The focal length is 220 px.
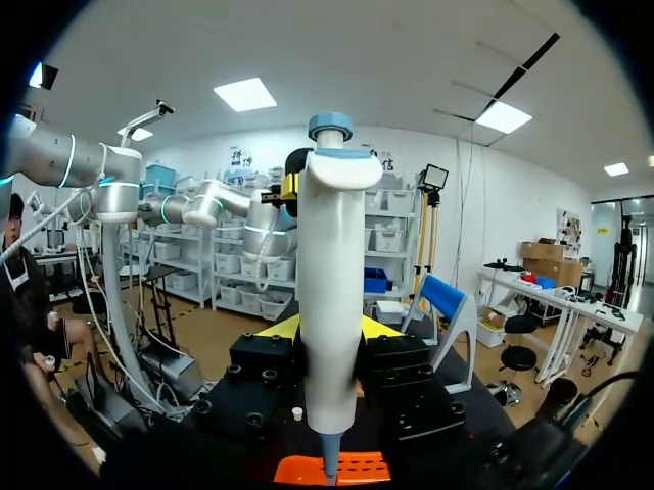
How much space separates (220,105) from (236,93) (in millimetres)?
447

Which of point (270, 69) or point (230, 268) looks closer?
point (270, 69)

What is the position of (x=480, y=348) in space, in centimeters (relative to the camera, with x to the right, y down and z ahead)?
(161.7, 119.2, 168.6)

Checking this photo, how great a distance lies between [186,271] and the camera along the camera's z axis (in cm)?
282.7

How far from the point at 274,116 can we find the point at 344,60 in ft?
4.703

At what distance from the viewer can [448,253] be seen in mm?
2597

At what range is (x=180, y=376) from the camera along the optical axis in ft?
2.524

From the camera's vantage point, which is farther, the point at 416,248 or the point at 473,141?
the point at 473,141

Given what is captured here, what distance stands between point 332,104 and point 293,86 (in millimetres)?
551

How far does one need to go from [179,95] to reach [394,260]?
3.455 metres

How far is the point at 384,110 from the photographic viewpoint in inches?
88.11

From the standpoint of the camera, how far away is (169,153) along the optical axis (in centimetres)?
307.8

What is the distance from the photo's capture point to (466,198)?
256.4 centimetres

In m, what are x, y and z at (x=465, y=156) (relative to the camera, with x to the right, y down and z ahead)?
(1.953, -1.193, 2.534)

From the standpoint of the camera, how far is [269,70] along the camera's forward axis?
5.137 ft

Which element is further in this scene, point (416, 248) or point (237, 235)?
point (237, 235)

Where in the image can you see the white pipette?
(332, 265)

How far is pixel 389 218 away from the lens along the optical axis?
2.469m
